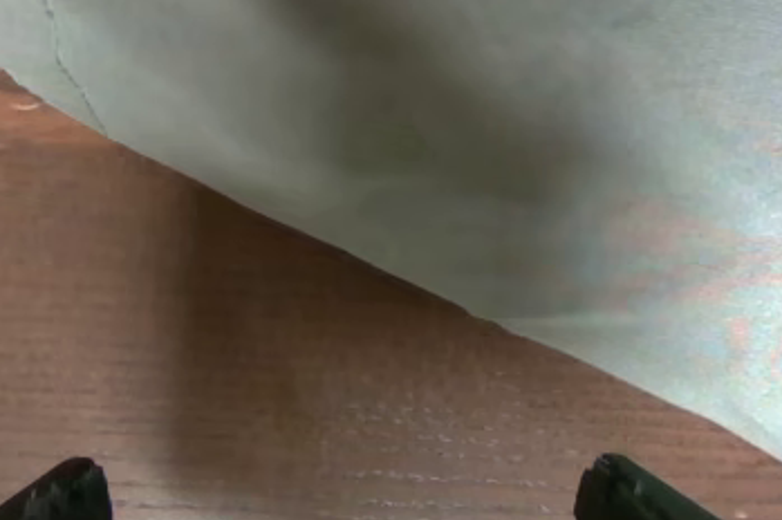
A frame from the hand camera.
### Relative move from jaws to the fabric at (666, 115)?
A. 3 inches to the left, 1 inch up, 4 inches forward B. 3 inches to the left, 1 inch down, 4 inches forward C. 3 inches to the right, 1 inch up, 4 inches forward D. 3 inches to the right, 1 inch down, 4 inches forward
C

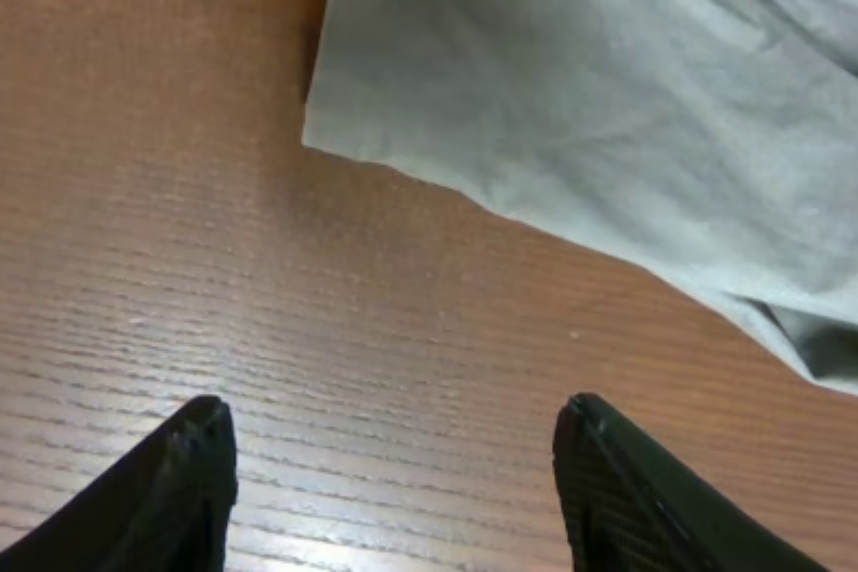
### Relative move from jaws to the fabric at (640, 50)?
A. 3 inches to the left, 0 inches up, 6 inches forward B. 3 inches to the right, 0 inches up, 6 inches forward
B

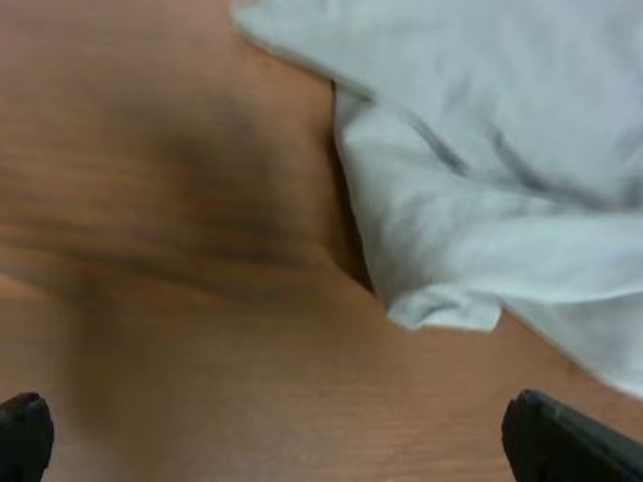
### Relative move from jaws to the cloth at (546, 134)?
A. 6 inches to the right, 0 inches up, 9 inches forward B. 6 inches to the left, 0 inches up, 9 inches forward
A

